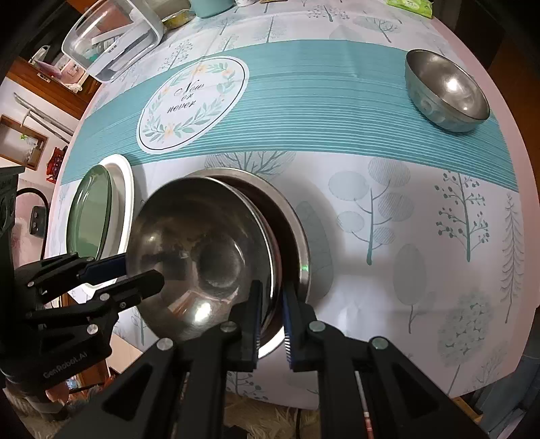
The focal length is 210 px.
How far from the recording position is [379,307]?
0.503ft

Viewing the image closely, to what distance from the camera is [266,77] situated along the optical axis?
21.7 centimetres

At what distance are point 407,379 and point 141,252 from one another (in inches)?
7.24

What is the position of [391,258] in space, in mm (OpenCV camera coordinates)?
(105, 23, 157)

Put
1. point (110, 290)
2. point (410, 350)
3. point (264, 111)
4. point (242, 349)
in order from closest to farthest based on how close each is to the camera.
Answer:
point (242, 349)
point (110, 290)
point (410, 350)
point (264, 111)

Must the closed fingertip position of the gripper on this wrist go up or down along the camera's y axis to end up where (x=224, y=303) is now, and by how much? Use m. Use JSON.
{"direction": "down", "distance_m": 0.019}

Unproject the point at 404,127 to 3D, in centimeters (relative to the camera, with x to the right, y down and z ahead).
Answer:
(14.4, -11.3, 16.7)

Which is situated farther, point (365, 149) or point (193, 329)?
point (365, 149)

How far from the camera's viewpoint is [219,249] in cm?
15.7

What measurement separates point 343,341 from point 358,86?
25.9 centimetres

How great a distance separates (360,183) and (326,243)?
2.53 inches

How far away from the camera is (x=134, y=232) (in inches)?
5.41

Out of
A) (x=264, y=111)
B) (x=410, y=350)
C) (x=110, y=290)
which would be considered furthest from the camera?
(x=264, y=111)

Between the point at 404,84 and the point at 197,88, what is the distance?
29.5 centimetres

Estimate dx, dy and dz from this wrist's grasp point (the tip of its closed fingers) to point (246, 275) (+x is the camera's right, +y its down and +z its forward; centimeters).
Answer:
(-1.9, -0.5, 2.2)

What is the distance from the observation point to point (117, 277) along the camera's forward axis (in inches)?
5.28

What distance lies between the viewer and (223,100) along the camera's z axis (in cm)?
22.5

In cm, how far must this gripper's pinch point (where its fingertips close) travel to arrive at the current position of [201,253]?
6.8

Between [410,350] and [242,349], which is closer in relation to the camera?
[242,349]

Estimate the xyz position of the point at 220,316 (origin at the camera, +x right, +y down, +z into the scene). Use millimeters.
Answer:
(-39, 66, 148)

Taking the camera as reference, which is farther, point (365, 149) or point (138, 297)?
point (365, 149)

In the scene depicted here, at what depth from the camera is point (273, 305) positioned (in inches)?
4.39

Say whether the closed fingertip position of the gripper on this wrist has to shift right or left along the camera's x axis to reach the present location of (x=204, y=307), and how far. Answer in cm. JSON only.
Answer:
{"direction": "left", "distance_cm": 5.5}

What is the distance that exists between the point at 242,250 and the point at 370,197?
0.394ft

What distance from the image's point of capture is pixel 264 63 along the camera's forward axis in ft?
0.73

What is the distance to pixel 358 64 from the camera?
19.0cm

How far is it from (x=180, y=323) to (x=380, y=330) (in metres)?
0.17
